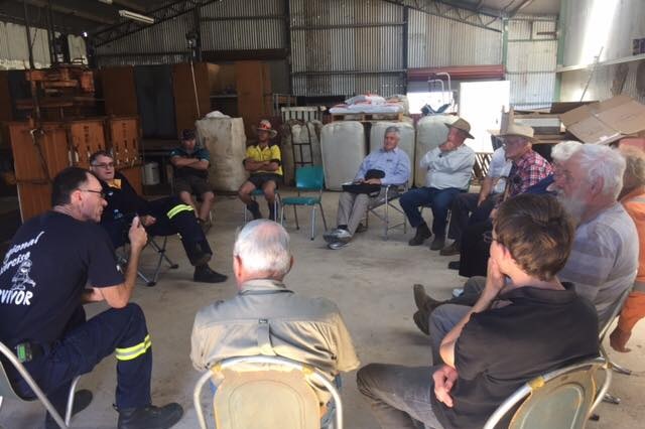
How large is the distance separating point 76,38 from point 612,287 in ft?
53.7

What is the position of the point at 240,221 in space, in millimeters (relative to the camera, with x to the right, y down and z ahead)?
(-1002, 80, 6109)

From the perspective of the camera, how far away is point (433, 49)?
14602 millimetres

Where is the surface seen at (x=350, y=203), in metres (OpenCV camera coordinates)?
(0.28, -0.11, 5.07)

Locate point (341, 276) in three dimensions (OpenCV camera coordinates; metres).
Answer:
(0.15, 0.51, 4.10)

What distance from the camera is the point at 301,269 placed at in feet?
14.0

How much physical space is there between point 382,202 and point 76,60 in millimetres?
6311

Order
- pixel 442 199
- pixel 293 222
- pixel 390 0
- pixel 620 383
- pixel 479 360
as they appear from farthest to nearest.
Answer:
pixel 390 0 → pixel 293 222 → pixel 442 199 → pixel 620 383 → pixel 479 360

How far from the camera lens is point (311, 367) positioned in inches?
50.0

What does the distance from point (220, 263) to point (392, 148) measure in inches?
84.5

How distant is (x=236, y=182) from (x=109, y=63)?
10.1 metres

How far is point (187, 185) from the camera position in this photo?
5.49 m

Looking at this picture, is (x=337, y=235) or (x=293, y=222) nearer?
(x=337, y=235)

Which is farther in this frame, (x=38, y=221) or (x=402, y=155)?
(x=402, y=155)

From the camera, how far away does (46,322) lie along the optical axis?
6.15ft

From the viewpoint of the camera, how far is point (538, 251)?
4.51ft

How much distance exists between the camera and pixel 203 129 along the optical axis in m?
7.77

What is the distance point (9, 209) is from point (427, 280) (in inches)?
238

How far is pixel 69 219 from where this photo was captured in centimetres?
192

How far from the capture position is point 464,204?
14.6 feet

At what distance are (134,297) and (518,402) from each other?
10.2 ft

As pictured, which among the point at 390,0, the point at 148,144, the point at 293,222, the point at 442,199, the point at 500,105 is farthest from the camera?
the point at 390,0

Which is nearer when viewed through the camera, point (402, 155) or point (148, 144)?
point (402, 155)
